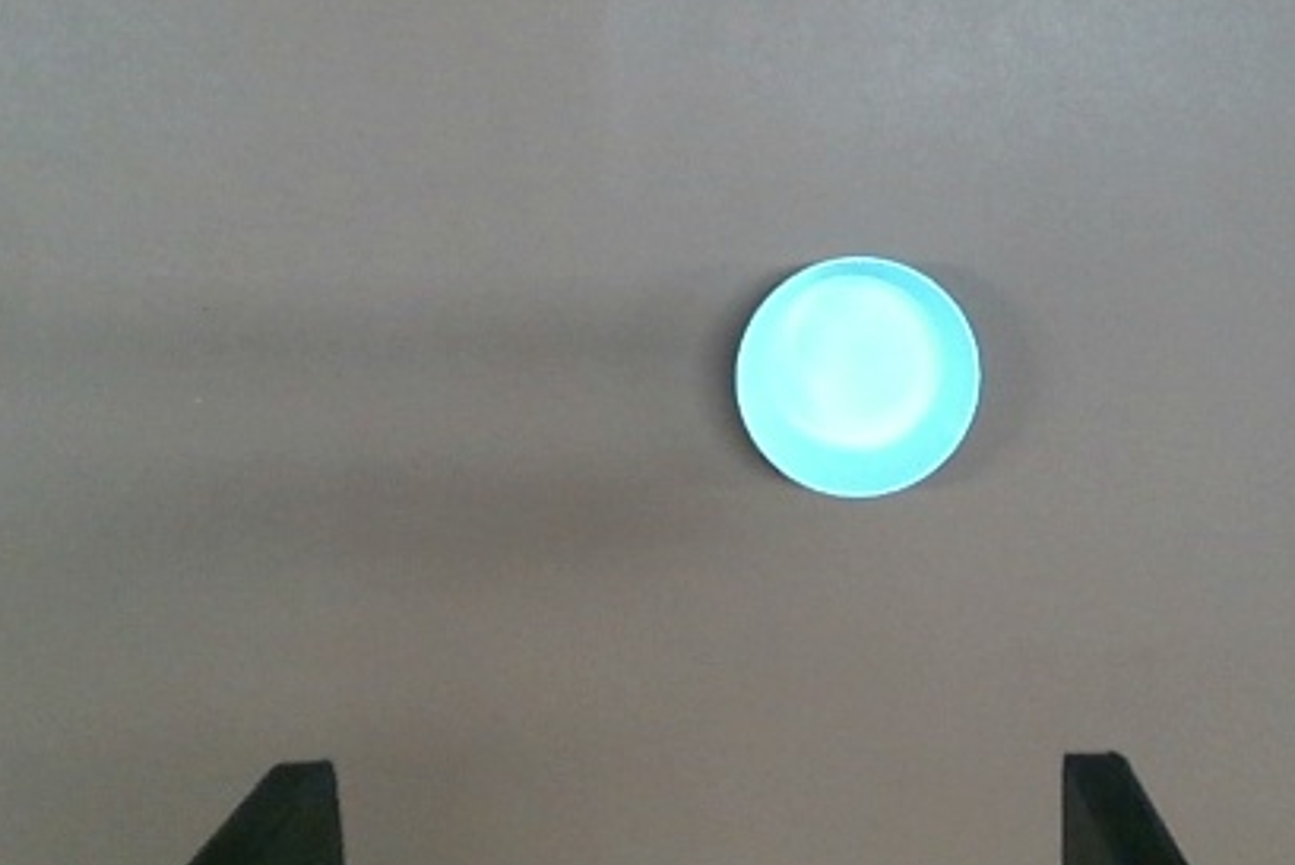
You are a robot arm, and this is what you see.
The camera sees the blue bowl at [856, 375] at a depth of 24.9in.
Width-wise, the blue bowl at [856, 375] comes in at 4.8in.
